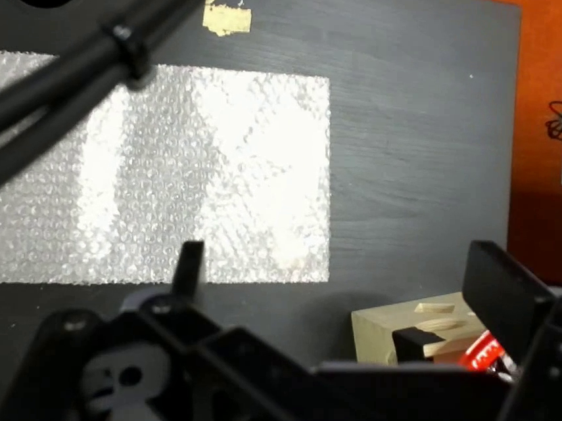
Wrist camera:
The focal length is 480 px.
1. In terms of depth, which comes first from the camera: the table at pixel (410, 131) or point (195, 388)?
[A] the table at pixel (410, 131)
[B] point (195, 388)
[B]
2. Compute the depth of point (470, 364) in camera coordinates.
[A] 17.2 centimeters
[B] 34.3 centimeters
[B]
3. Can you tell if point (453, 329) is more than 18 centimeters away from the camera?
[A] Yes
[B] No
[A]
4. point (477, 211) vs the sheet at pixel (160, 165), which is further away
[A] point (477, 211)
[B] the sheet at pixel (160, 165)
[A]
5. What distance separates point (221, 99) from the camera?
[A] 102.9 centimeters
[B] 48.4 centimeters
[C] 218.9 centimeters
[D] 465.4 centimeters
[B]
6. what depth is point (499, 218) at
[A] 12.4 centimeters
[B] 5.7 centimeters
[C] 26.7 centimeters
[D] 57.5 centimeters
[D]
